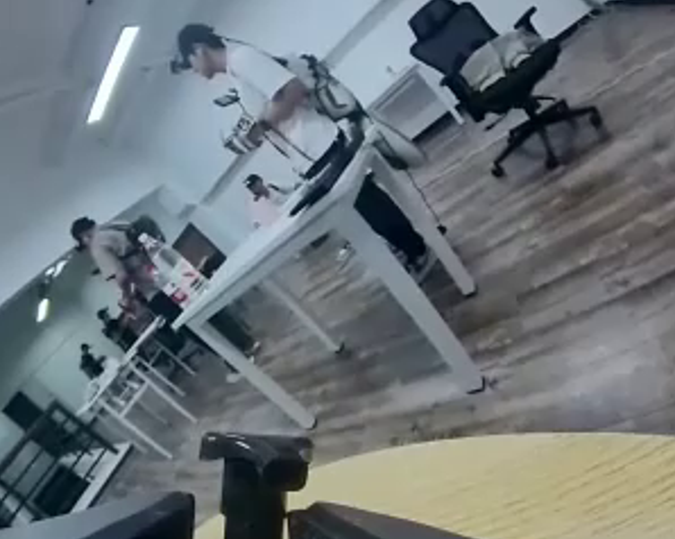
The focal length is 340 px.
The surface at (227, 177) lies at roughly 586 cm from the camera.
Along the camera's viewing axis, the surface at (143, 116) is 541 cm out.
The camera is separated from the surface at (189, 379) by 405 cm.
